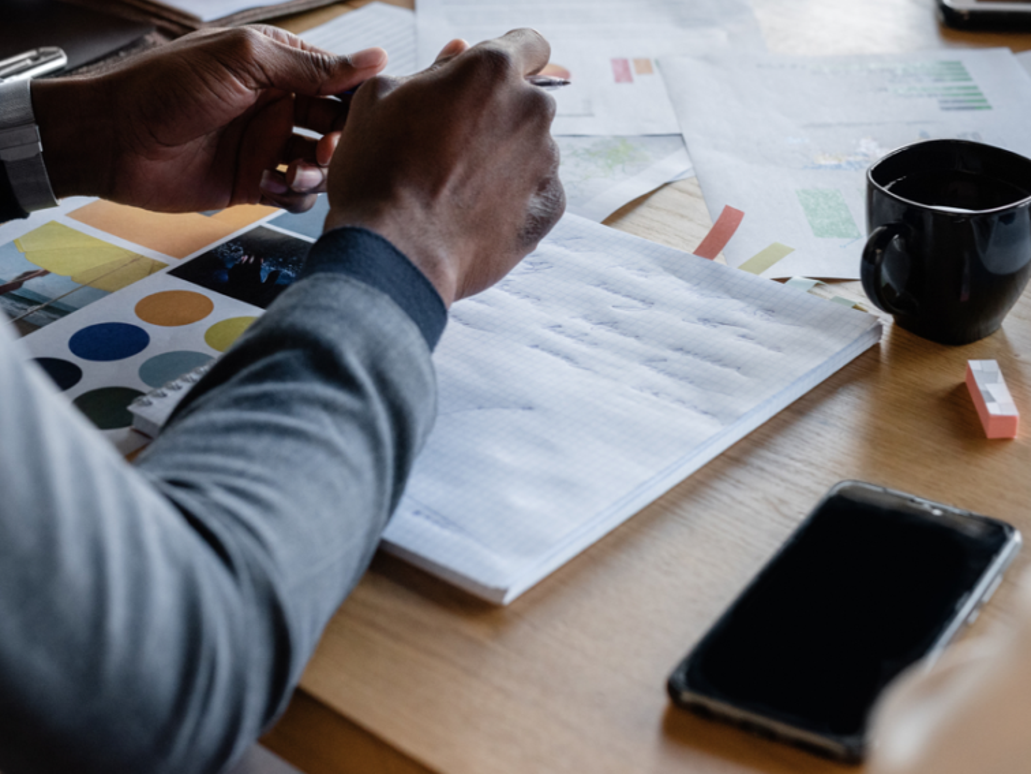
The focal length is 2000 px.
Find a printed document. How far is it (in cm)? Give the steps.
Position in the image: (591, 19)
Edge pixels: (415, 0), (761, 40)
Size in pixels = sqrt((761 - 415)^2 + (40 - 0)^2) = 348 px
Actual size: about 24.1 cm
Distance from the camera = focal length * actual size / size in pixels = 2000 * 24.1 / 348 = 138.5 cm
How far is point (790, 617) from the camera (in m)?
0.828
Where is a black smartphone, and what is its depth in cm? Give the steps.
Position in the image: (844, 614)
Edge pixels: (709, 715), (989, 518)
Size in pixels = sqrt((989 - 709)^2 + (715 - 518)^2) = 342 px
Actual size: about 14.1 cm
Distance from the camera = focal length * actual size / size in pixels = 2000 * 14.1 / 342 = 82.5 cm
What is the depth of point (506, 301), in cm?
102.6
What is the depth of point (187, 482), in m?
0.829
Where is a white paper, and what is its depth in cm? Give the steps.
Position in the image: (599, 396)
Edge pixels: (385, 534), (787, 287)
Size in pixels = sqrt((787 - 385)^2 + (534 - 287)^2) = 472 px
Actual size: about 22.6 cm
Distance from the camera = focal length * actual size / size in pixels = 2000 * 22.6 / 472 = 95.8 cm
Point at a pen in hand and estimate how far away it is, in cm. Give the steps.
Position in the image: (529, 79)
Edge pixels: (334, 94), (569, 79)
Size in pixels = sqrt((569 - 334)^2 + (94 - 79)^2) = 235 px
Actual size: about 12.7 cm
Distance from the camera = focal length * actual size / size in pixels = 2000 * 12.7 / 235 = 108.1 cm
